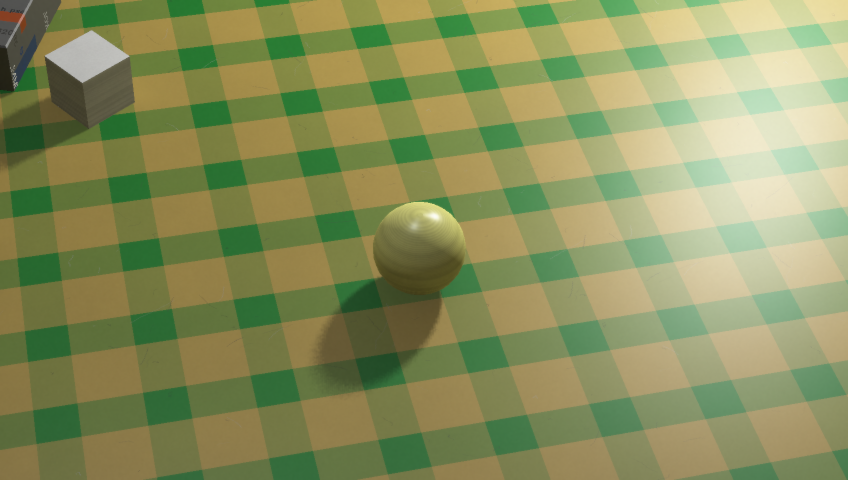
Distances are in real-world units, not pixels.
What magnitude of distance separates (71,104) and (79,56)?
23mm

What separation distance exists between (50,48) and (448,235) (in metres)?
0.257

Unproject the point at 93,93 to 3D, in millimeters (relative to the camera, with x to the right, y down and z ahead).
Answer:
(-155, -69, 805)

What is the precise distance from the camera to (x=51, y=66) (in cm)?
80.9

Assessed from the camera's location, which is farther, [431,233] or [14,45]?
[14,45]

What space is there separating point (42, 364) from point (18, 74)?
0.611ft

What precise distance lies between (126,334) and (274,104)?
0.161 meters

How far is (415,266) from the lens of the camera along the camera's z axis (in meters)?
0.718

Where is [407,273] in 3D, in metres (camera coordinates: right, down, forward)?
(-0.007, 0.014, 0.720)

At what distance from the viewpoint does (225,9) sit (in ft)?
2.904

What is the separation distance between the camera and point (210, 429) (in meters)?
0.688

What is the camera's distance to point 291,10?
886 millimetres

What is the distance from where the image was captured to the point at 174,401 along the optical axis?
697 mm

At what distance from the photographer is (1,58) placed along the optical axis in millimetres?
819

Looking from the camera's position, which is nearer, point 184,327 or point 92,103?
point 184,327

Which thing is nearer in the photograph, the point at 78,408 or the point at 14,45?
the point at 78,408

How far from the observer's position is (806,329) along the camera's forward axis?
0.736 meters
